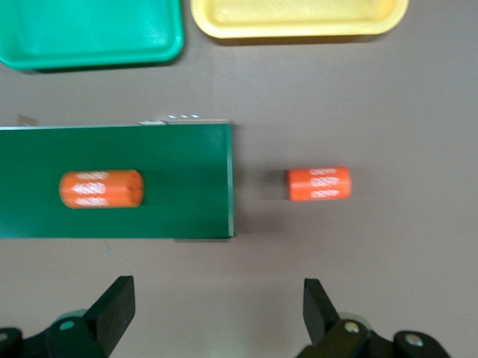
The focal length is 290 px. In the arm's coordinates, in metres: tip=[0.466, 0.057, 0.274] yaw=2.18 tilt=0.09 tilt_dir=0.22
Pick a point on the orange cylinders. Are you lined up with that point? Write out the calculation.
Orange cylinders: at (319, 183)
Spot straight below the gripper: (238, 182)
Error right in the image ≈ 0.108 m
Error up in the image ≈ 0.009 m
Image right, in the arm's axes = (cos(yaw), sin(yaw)) = (cos(2.18), sin(2.18)) = (-0.572, 0.820)
Image up, in the arm's axes = (-sin(yaw), cos(yaw)) = (-0.820, -0.572)
Move = error right × image right + error up × image up = 0.108 × (-0.572, 0.820) + 0.009 × (-0.820, -0.572) = (-0.069, 0.083) m
Goal = tip + move = (0.466, 0.057) + (-0.069, 0.083) = (0.397, 0.140) m
Length of the move = √((-0.069)² + 0.083²) = 0.108 m
Lined up (within 0.02 m)? 0.108 ≥ 0.02, so no
